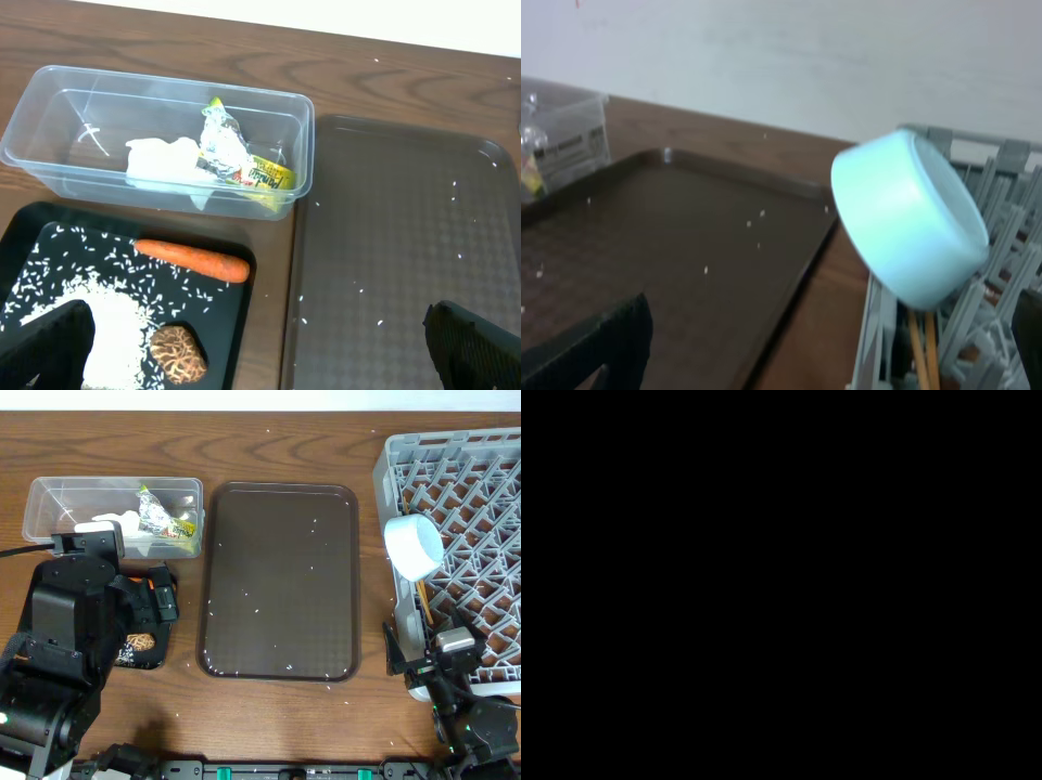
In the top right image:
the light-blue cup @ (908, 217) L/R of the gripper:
Right.
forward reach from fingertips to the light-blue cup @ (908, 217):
94 millimetres.
